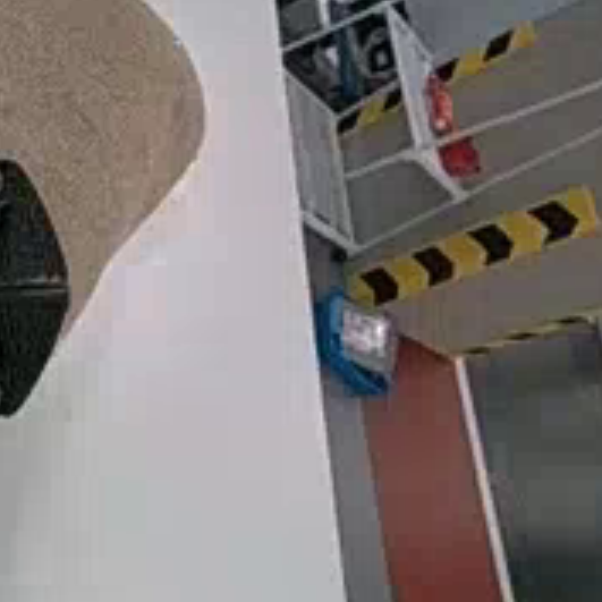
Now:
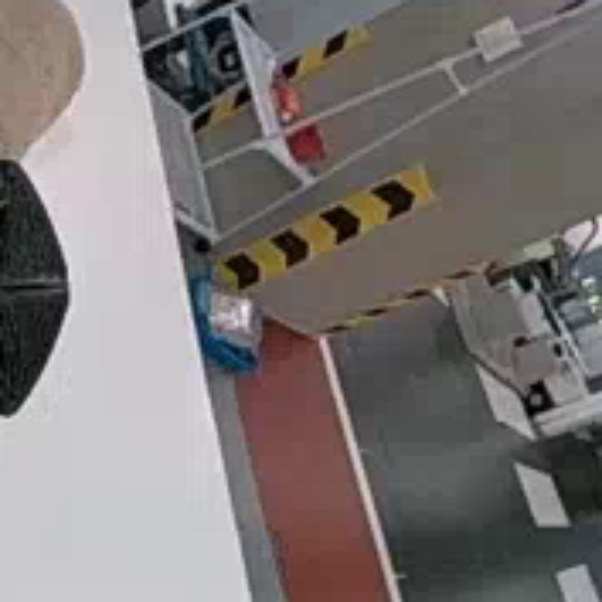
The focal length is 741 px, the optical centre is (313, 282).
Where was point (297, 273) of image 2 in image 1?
[439, 293]
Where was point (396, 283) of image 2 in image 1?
[548, 310]
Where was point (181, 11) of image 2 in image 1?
[334, 6]
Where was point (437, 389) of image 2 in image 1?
[577, 416]
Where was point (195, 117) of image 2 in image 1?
[341, 118]
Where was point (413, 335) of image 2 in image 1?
[556, 359]
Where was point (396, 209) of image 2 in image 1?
[555, 233]
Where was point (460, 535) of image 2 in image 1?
[592, 579]
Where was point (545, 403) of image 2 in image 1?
out of view
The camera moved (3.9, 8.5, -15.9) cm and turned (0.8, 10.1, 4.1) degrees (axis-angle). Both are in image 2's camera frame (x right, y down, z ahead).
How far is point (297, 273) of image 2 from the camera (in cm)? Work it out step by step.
Same point in image 1: (439, 293)
Lens distortion: small
With the camera's turn undone = (439, 293) rotated by (-0.8, -10.1, -4.1) degrees = (308, 299)
Shift in y = 299 - 273 = 26 px
Pixels from centre = 299 - 282 = 17 px
Depth = (focal length · move down - pixels from centre · move ahead) / shift = (741 · 8.5 - 17 · (-15.9)) / 26 = (6298.5 - (-270.3)) / 26 = 6568.8 / 26 = 252.6 cm
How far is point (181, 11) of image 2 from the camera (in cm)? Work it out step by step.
Same point in image 1: (334, 6)
Lens distortion: small
With the camera's turn undone = (334, 6) rotated by (-0.8, -10.1, -4.1) degrees = (183, 18)
Shift in y = 18 - 11 = 7 px, too small to triangulate
Depth by eye ≈ 305.3 cm
